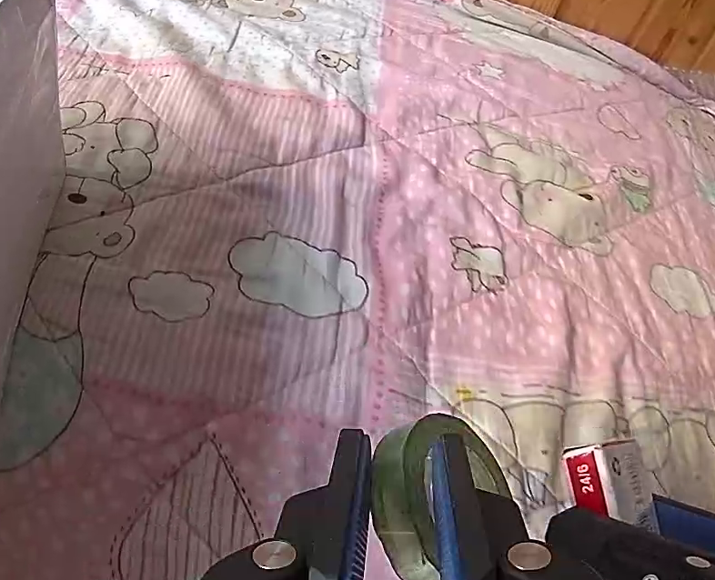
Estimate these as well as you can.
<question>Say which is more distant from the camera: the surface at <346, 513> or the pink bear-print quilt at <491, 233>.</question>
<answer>the pink bear-print quilt at <491, 233></answer>
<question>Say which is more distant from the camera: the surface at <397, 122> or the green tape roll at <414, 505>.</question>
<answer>the surface at <397, 122></answer>
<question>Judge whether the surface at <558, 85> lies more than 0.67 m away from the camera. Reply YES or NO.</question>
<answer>NO</answer>
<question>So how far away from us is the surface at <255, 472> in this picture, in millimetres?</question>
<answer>about 203 mm</answer>
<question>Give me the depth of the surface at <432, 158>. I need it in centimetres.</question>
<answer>about 34.5 cm</answer>
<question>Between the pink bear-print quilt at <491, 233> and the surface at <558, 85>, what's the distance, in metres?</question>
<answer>about 0.241 m</answer>
